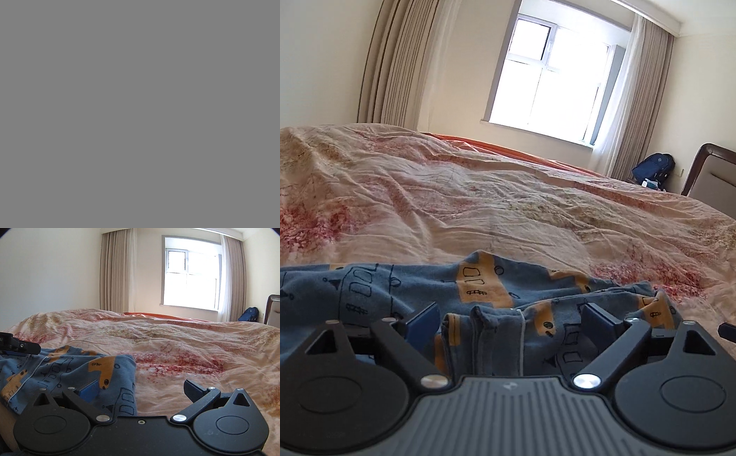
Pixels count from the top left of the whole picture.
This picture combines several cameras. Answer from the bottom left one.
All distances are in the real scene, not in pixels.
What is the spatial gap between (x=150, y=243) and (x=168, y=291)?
4.052 feet

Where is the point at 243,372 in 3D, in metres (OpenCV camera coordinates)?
(0.209, 0.047, 0.207)

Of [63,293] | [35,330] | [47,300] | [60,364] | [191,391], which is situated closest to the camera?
[191,391]

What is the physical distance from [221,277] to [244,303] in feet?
3.062

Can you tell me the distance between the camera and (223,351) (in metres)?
0.305

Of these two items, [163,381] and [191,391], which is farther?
[163,381]

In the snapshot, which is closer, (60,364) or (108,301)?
(60,364)

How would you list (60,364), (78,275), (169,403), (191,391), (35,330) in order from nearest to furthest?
(191,391) → (169,403) → (60,364) → (35,330) → (78,275)

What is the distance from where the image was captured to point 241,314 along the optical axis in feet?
6.796

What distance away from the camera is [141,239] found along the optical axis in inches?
82.92

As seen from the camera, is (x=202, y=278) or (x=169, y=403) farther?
(x=202, y=278)

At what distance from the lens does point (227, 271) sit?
1.854 m

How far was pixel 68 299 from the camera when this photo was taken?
1749mm

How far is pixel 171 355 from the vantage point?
296 millimetres

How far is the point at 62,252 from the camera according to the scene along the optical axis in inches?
50.94

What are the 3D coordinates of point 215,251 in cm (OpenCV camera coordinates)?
(181.8, -239.2, 214.3)

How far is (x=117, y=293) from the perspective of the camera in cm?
253.2

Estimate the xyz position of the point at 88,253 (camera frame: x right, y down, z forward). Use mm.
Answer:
(-1027, -1843, 1876)

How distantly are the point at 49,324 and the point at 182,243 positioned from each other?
3207 mm

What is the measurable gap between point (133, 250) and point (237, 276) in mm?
2214

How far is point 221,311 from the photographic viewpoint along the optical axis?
2298 mm

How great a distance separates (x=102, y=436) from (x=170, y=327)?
18.03 inches

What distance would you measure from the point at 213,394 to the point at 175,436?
0.046 m
